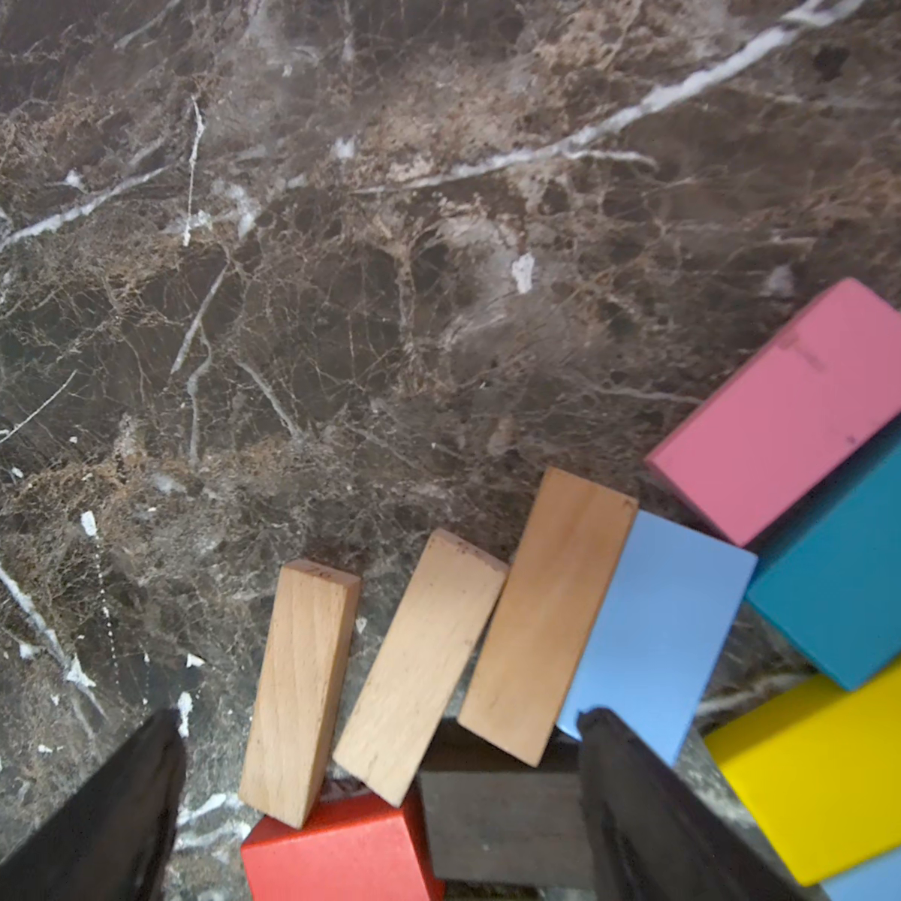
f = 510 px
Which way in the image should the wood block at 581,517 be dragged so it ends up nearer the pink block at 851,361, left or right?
right
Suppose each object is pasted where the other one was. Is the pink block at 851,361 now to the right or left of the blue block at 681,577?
left
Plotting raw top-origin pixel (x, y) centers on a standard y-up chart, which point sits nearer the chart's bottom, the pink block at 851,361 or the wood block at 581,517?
the pink block
